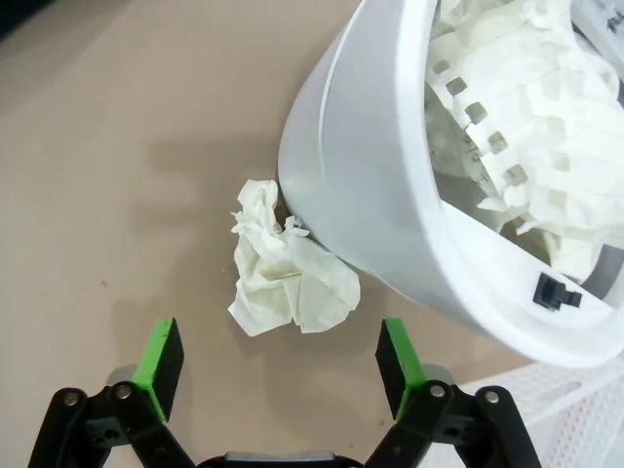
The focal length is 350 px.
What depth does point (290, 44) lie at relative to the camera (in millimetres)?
172

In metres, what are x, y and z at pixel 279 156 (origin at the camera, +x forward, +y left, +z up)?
(0.174, 0.017, 0.043)

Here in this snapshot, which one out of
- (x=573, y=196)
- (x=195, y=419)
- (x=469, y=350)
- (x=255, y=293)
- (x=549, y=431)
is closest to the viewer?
(x=573, y=196)

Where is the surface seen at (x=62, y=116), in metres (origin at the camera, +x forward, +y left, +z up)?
(0.147, 0.133, 0.067)

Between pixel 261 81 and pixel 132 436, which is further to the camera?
pixel 261 81

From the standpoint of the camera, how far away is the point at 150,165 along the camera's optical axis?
0.163 m

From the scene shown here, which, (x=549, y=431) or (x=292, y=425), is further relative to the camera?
(x=549, y=431)

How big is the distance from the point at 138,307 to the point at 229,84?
0.412 ft

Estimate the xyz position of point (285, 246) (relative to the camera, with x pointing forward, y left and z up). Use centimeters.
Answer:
(15.6, 1.2, -0.1)

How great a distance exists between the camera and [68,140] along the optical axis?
15.0cm

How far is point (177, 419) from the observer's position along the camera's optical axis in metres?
0.181

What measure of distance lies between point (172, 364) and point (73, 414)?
0.045 metres

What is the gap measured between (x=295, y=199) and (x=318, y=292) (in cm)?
4.3

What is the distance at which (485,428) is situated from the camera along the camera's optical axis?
81mm

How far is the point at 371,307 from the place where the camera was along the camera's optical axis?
0.200 metres

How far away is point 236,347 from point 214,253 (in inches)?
2.07

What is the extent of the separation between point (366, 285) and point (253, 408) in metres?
0.098

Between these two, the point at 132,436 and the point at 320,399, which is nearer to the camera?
the point at 132,436

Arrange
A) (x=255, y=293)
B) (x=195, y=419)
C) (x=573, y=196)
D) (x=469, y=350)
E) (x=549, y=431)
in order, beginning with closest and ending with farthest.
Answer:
(x=573, y=196)
(x=255, y=293)
(x=195, y=419)
(x=469, y=350)
(x=549, y=431)

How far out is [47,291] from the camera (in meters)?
0.155

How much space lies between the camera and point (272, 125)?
175mm

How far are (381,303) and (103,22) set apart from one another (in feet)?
0.750

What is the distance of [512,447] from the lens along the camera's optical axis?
0.069 metres
